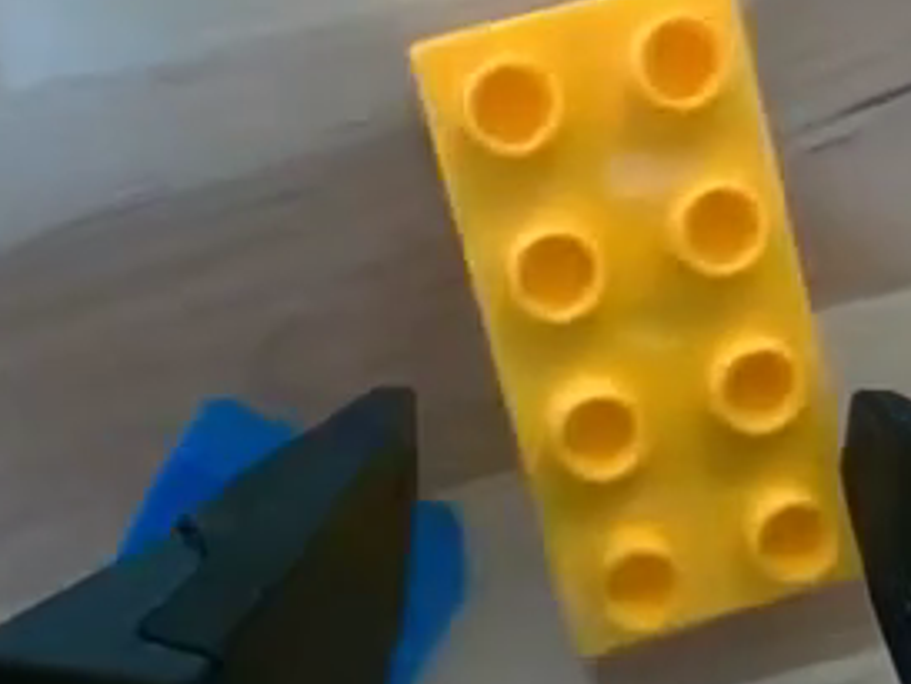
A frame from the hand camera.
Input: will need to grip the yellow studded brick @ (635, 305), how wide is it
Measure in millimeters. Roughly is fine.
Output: 31 mm
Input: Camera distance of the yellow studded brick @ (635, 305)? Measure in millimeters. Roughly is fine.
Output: 103 mm
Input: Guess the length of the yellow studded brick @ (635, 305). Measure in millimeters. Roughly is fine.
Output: 63 mm
